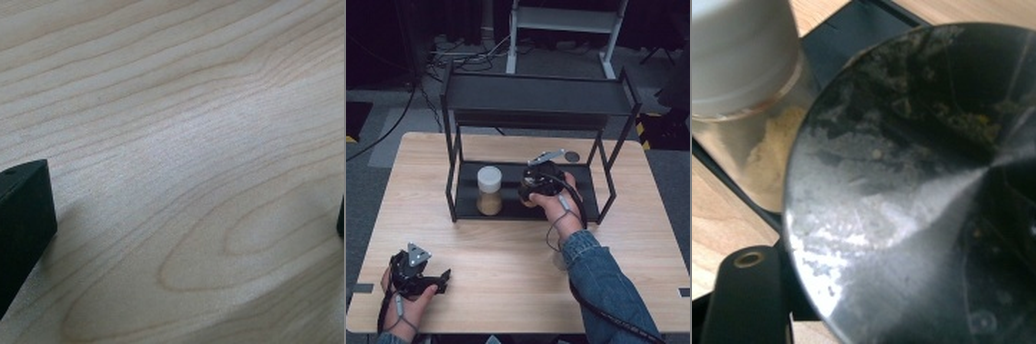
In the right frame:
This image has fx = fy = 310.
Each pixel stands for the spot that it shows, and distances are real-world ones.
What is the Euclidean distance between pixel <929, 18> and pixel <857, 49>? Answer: 7.6 centimeters
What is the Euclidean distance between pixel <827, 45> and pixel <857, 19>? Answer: 4.2 centimeters
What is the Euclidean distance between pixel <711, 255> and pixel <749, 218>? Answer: 3.1 centimeters
